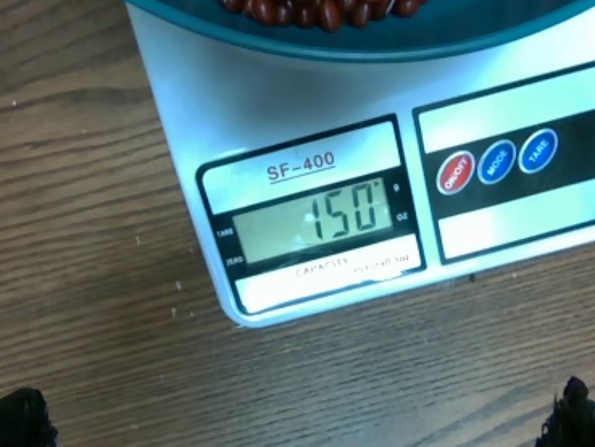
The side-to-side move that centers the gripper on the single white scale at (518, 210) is 2.9 inches to the right.
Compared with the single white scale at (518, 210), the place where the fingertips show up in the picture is lower.
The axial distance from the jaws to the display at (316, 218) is 3.7 inches.
